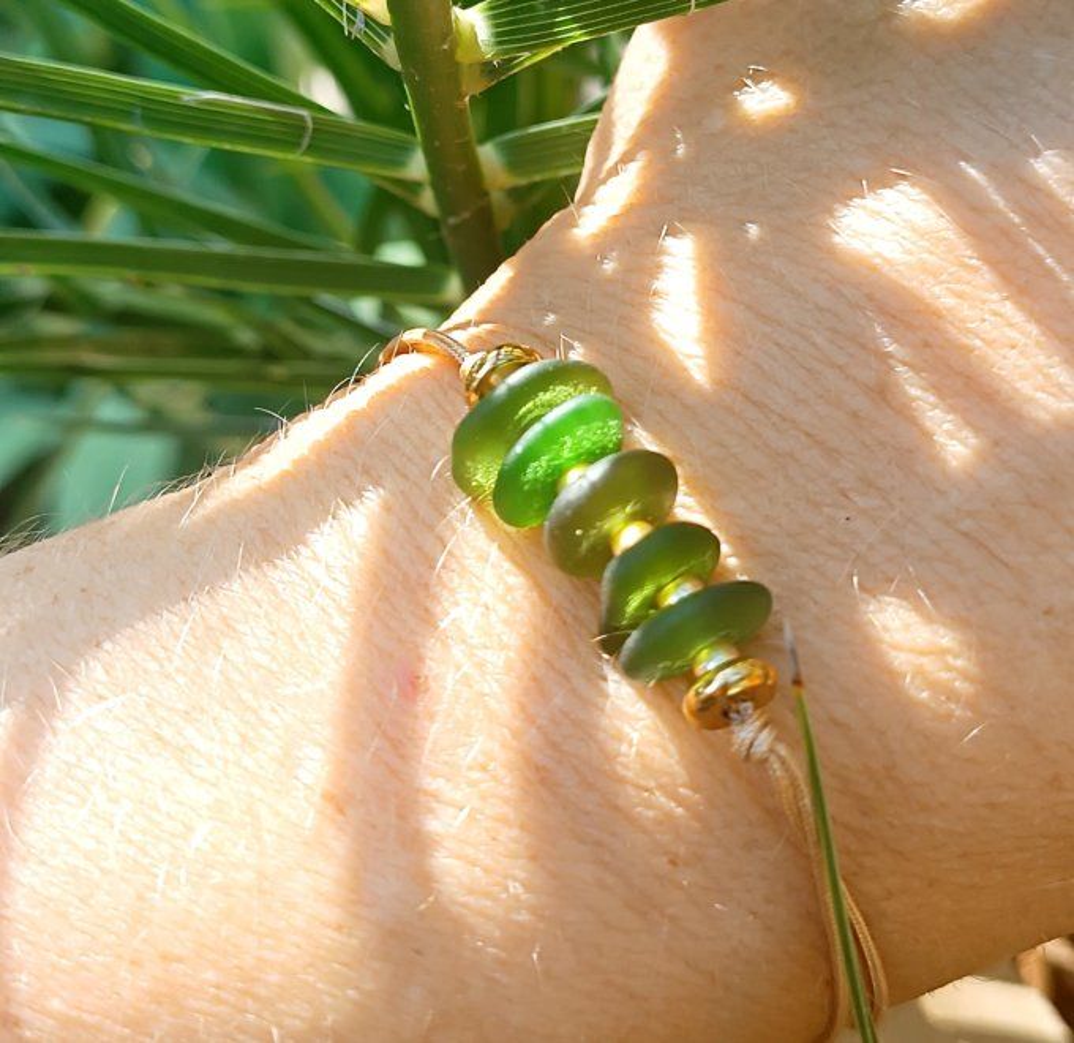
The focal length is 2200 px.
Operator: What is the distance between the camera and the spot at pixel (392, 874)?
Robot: 15.6cm
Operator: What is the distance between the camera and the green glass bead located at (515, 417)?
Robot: 16.2cm
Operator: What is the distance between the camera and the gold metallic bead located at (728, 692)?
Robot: 15.3cm
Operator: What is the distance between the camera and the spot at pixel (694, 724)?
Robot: 15.6cm
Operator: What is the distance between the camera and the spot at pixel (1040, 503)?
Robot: 15.8cm
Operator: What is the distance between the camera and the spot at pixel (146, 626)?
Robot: 16.9cm
